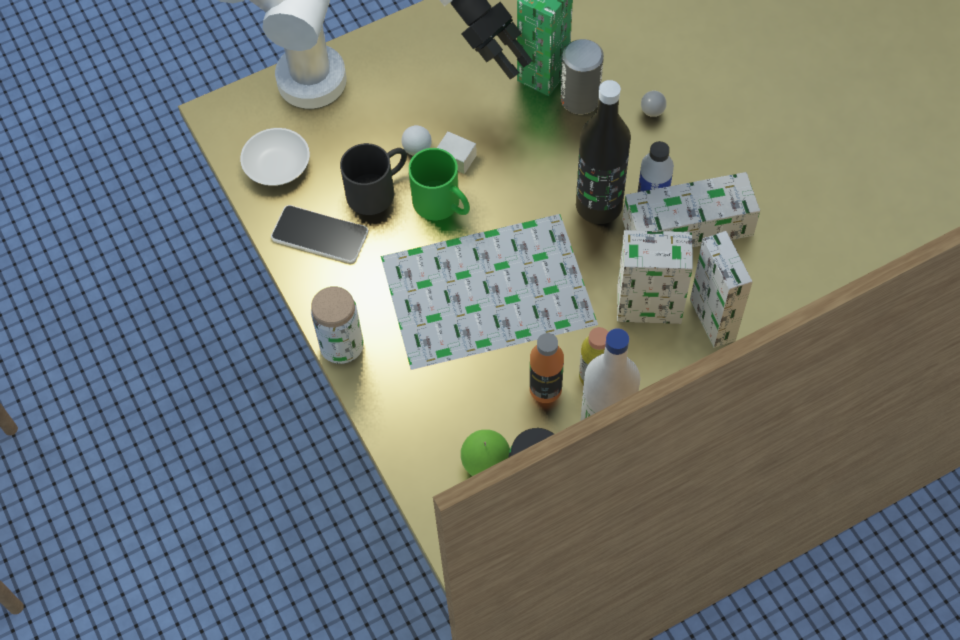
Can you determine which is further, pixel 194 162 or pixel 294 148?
pixel 194 162

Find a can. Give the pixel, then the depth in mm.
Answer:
[581, 76], 2325 mm

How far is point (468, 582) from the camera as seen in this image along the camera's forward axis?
6.191ft

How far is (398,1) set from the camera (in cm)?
347.1

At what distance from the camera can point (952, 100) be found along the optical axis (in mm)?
2416

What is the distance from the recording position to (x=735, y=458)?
2042 mm

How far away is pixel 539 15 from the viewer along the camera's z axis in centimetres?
227.4

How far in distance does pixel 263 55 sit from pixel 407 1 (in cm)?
37.0

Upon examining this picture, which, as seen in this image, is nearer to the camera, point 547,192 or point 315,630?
point 547,192

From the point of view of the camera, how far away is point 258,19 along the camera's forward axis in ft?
11.330

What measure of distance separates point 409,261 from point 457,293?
0.097 meters

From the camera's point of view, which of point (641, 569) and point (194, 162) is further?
point (194, 162)

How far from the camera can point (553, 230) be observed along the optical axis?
2.311 m

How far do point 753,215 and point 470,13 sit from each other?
1.786 ft

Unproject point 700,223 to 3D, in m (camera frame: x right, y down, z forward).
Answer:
(0.339, -0.149, 2.230)

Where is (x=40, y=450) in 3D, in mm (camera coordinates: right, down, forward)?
(-889, 264, 2929)

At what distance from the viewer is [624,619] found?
248.8 centimetres

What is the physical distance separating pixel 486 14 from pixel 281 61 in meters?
0.380

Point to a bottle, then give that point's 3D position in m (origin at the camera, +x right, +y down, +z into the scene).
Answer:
[546,369], at (0.095, 0.071, 2.072)
